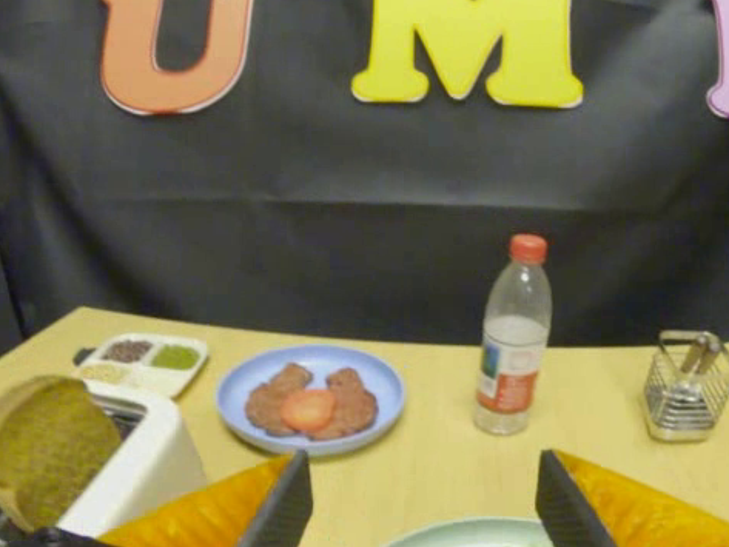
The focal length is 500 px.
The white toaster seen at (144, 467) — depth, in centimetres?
21.3 cm.
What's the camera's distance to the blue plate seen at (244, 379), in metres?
0.551 m.
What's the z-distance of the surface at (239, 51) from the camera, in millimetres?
685 mm.
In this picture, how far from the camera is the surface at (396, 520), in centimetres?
36.0 cm.
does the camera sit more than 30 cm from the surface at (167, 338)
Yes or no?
Yes.
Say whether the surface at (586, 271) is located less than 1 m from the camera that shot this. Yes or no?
Yes.
